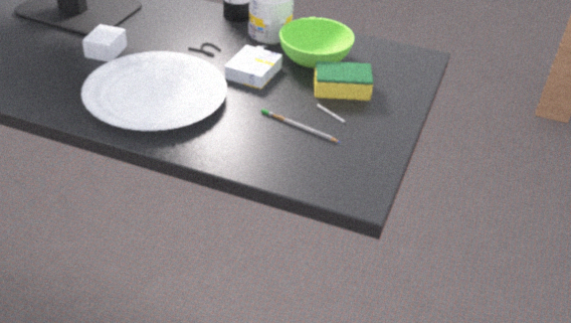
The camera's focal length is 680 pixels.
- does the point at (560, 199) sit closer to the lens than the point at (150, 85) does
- No
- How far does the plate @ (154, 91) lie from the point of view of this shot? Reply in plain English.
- The plate @ (154, 91) lies at roughly 116.1cm from the camera.
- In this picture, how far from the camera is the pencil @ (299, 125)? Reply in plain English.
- The pencil @ (299, 125) lies at roughly 110.3cm from the camera.
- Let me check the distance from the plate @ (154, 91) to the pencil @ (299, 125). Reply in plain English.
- Measured in 3D, the distance from the plate @ (154, 91) to the pencil @ (299, 125) is 26.3cm.
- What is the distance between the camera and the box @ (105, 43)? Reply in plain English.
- From the lens, the box @ (105, 43) is about 121.5cm away.
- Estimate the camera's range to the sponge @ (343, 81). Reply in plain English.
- In this image, the depth of the sponge @ (343, 81) is roughly 115.7cm.
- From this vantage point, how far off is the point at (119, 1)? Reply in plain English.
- The estimated depth of the point at (119, 1) from the camera is 140.5cm.
